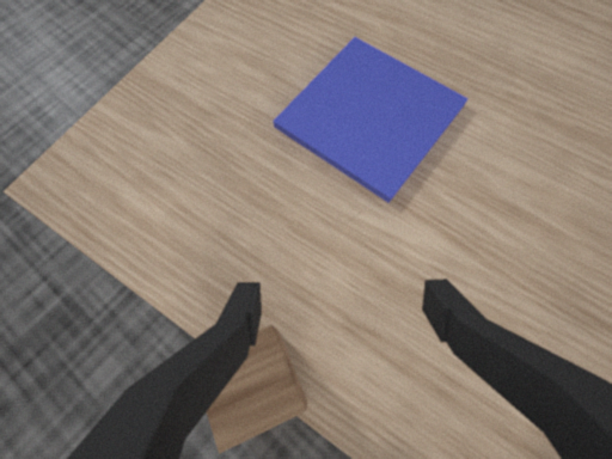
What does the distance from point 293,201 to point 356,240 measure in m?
0.044

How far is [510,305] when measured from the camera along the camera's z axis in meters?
0.192

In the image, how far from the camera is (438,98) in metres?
0.232

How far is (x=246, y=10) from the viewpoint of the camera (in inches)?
10.76

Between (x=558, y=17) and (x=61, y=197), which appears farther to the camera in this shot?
(x=558, y=17)

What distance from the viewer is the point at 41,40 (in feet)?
0.886

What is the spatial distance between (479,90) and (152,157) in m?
0.219

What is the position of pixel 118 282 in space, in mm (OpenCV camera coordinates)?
(-105, 30, 204)

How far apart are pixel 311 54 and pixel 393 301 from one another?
179 mm

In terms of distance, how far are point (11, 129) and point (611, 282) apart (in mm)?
376

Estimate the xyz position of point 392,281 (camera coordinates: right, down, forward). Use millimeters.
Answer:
(47, 28, 198)

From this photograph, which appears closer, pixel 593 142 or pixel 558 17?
pixel 593 142

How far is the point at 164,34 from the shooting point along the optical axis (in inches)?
10.60

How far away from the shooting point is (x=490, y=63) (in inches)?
9.84

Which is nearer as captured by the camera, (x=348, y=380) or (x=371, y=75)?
(x=348, y=380)

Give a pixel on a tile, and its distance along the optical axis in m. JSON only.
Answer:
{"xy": [371, 117], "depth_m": 0.228}

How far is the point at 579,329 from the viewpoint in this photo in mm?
187

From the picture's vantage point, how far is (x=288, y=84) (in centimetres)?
24.8

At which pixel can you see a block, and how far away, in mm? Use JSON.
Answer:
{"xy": [257, 393], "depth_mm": 147}
